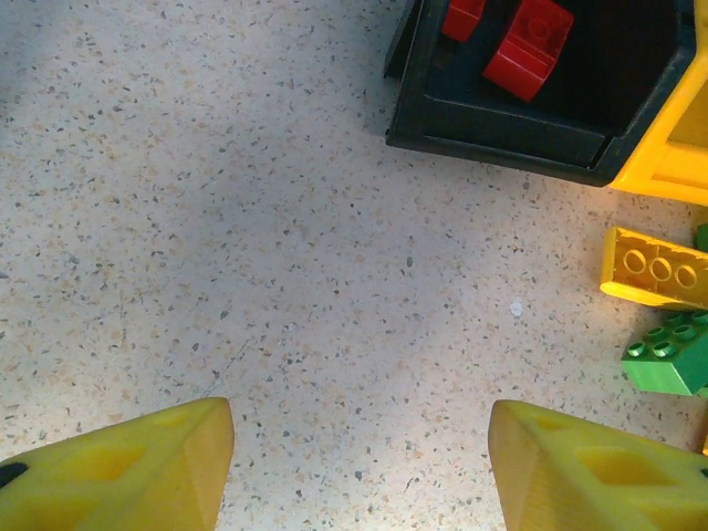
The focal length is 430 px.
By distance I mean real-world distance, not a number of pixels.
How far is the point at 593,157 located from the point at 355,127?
122 millimetres

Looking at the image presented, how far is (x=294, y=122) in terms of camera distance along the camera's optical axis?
225mm

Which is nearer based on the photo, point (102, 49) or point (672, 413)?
point (102, 49)

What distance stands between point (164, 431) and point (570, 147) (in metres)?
0.213

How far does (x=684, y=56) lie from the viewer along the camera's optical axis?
0.182 metres

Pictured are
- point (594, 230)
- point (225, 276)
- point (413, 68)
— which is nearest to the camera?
point (413, 68)

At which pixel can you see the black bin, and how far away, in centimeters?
[520,116], 20.1 centimeters

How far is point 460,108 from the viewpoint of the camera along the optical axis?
19.7cm

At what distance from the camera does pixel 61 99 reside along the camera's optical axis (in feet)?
0.669

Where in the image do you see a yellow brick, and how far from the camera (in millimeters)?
(655, 267), 228 millimeters

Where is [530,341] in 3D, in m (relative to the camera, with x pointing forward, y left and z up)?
(0.228, -0.094, -0.041)

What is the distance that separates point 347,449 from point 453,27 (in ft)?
0.751

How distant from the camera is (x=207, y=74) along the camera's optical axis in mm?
220

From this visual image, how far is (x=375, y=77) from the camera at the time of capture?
0.786 ft

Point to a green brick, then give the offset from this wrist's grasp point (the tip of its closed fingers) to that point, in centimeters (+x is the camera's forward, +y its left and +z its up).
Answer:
(669, 354), offset (11.8, -15.5, -1.0)

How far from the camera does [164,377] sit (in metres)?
0.190

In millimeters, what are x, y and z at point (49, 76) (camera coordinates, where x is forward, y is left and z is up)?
(204, 146, 90)

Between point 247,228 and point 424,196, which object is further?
point 424,196

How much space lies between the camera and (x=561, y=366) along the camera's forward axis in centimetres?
22.9

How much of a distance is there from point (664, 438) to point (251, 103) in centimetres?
28.5
